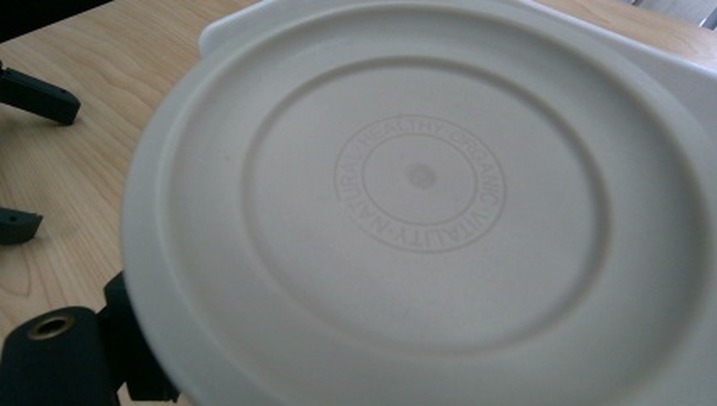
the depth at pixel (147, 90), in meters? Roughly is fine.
Approximately 0.28 meters.
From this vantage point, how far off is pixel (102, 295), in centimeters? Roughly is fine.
Roughly 19 centimeters from the viewpoint.
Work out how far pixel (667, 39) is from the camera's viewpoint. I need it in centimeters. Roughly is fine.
Pixel (667, 39) sits about 31 centimeters away.
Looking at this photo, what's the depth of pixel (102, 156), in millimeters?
Close to 242 millimeters.
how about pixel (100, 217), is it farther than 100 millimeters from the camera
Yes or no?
yes
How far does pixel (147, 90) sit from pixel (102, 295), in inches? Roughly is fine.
About 7 inches, straight-line.
